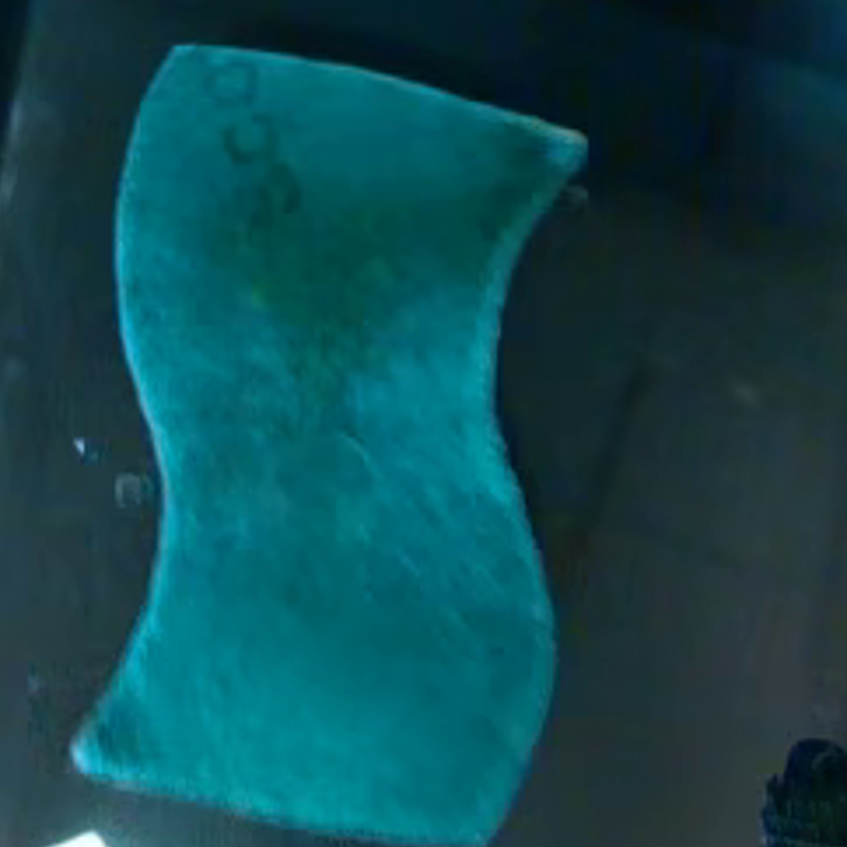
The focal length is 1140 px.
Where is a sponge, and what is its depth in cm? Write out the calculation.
Position in the image: (330, 694)
Opposite edges: (303, 826), (364, 72)
Apparent size = √((364 − 303)² + (826 − 72)²) = 756 px
True size ≈ 11.5 cm
Distance from the camera = focal length × true size / apparent size = 1140 × 11.5 / 756 = 17.3 cm
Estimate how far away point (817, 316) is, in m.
0.21
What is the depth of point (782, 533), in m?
0.20
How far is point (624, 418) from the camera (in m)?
0.20
